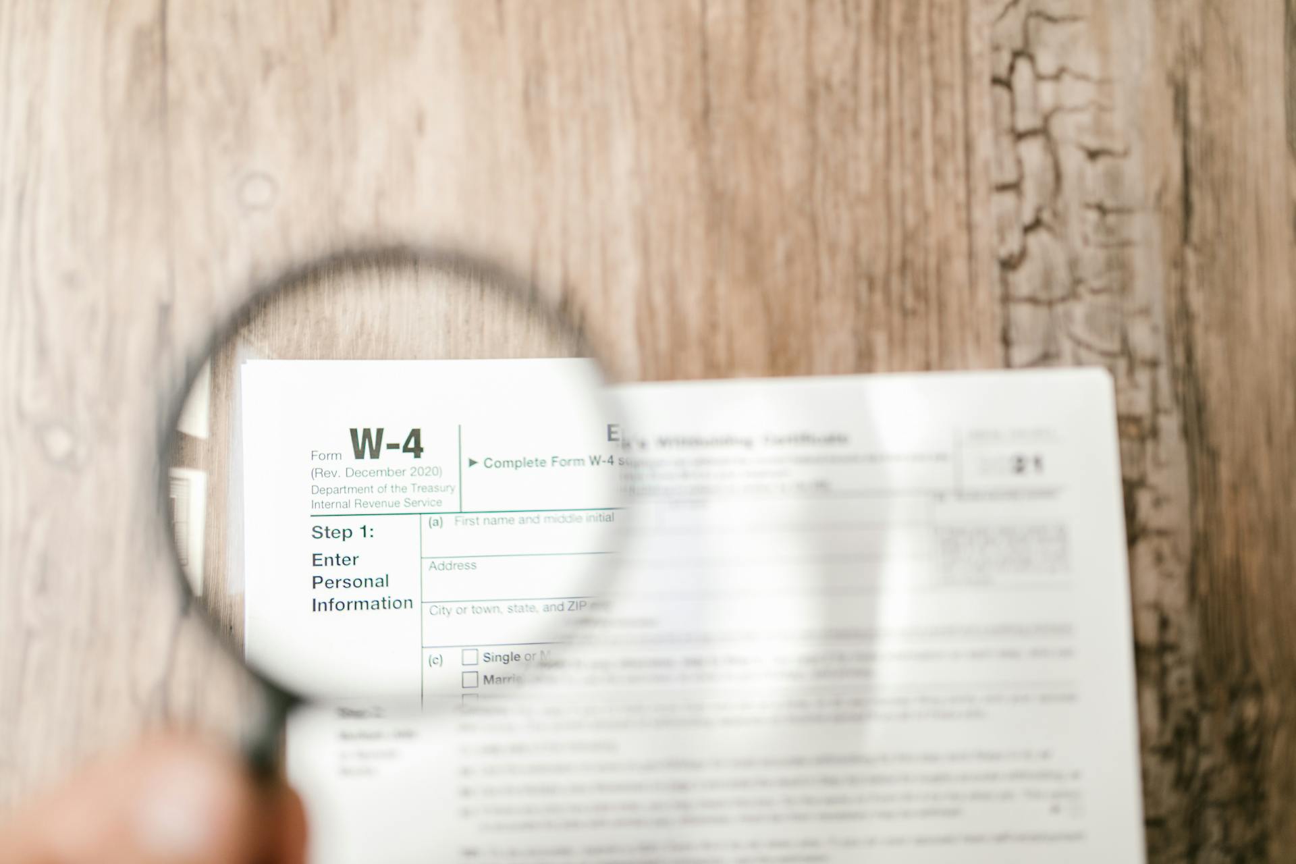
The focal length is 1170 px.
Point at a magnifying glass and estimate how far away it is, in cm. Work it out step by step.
Location: (395, 484)
Edge pixels: (267, 768), (466, 256)
Size in pixels = √((466 − 267)² + (768 − 256)²) = 549 px
True size ≈ 10.5 cm
Distance = focal length × true size ÷ size in pixels = 1170 × 10.5 ÷ 549 = 22.4 cm
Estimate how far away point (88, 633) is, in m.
0.222
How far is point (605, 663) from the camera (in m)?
0.222
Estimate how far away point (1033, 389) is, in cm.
22.7
